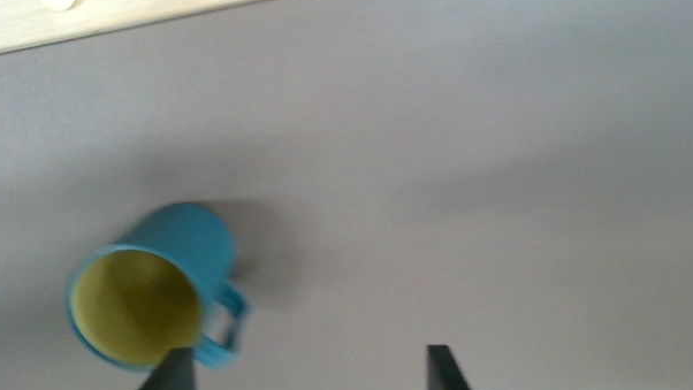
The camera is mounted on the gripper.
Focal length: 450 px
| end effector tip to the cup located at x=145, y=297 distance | 19 cm. |
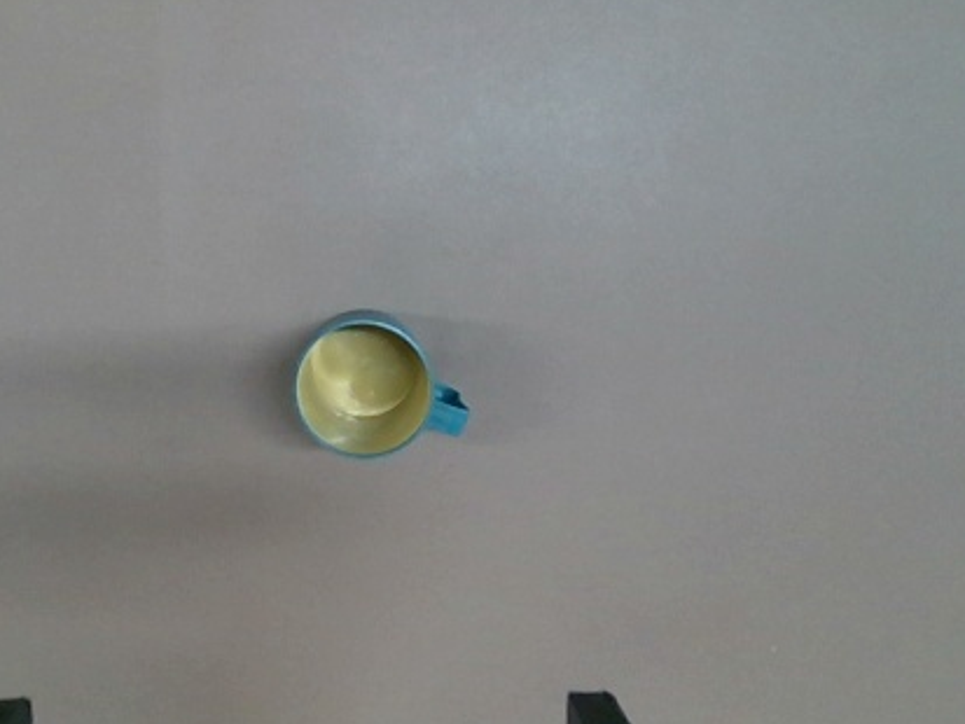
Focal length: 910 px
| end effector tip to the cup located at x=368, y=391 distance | 45 cm. |
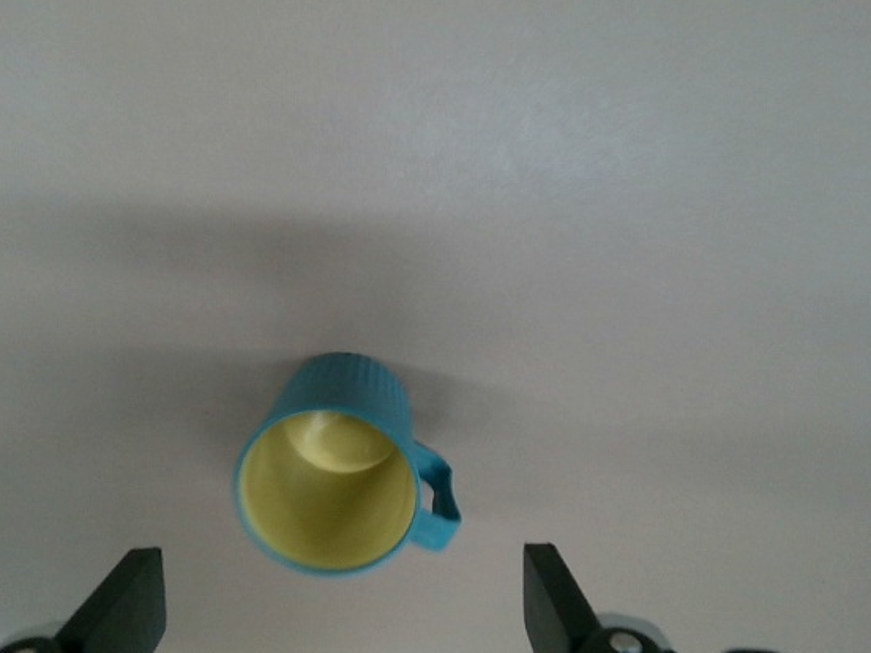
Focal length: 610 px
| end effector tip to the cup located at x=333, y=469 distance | 20 cm. |
